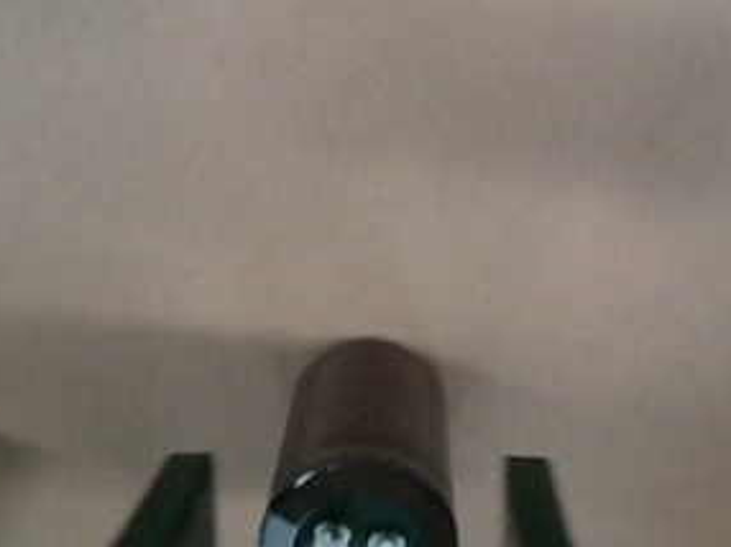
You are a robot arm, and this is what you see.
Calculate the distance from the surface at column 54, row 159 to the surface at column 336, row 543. Around 3.2 inches.
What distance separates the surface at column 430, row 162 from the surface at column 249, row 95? Close to 1.3 inches.
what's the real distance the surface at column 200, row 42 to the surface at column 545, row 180 I'd say 2.5 inches.
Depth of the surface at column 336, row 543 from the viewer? 5.9 inches from the camera.
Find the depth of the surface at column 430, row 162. About 6.8 inches from the camera.
